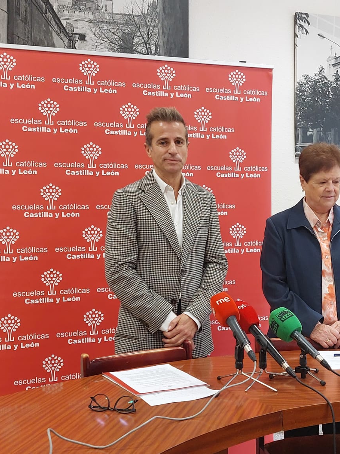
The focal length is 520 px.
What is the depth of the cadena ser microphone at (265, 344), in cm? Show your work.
Edge pixels: (240, 300), (289, 375)
Physical span across the line of sight ≈ 26.4 cm
Apparent span = sqrt((289 - 240)^2 + (375 - 300)^2) = 90 px
Depth = focal length * physical span / apparent span = 520 * 26.4 / 90 = 152.5 cm
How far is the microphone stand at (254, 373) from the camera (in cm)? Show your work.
Edge pixels: (220, 389), (276, 389)
Physical span across the line of sight ≈ 16.7 cm
Apparent span = 276 - 220 = 56 px
Depth = focal length * physical span / apparent span = 520 * 16.7 / 56 = 155.1 cm
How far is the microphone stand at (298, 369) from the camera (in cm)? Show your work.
Edge pixels: (268, 374), (325, 381)
Physical span across the line of sight ≈ 17.7 cm
Apparent span = sqrt((325 - 268)^2 + (381 - 374)^2) = 57 px
Depth = focal length * physical span / apparent span = 520 * 17.7 / 57 = 161.5 cm
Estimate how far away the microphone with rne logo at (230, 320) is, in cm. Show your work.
Edge pixels: (223, 291), (253, 361)
Physical span across the line of sight ≈ 22.4 cm
Apparent span = sqrt((253 - 223)^2 + (361 - 291)^2) = 76 px
Depth = focal length * physical span / apparent span = 520 * 22.4 / 76 = 153.3 cm
